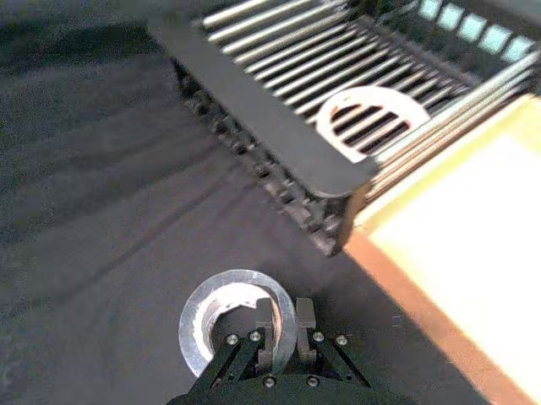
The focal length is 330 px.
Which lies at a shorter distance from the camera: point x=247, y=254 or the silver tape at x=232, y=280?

It's the silver tape at x=232, y=280.

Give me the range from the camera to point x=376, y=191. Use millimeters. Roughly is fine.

Somewhere near 207 mm.

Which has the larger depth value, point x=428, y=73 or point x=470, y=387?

Point x=428, y=73 sits farther back.

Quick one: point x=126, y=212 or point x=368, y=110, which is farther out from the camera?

I think point x=368, y=110.

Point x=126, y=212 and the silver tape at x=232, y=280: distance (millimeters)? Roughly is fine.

I get 127 mm.

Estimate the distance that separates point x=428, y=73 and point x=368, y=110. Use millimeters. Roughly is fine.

Just about 86 mm.

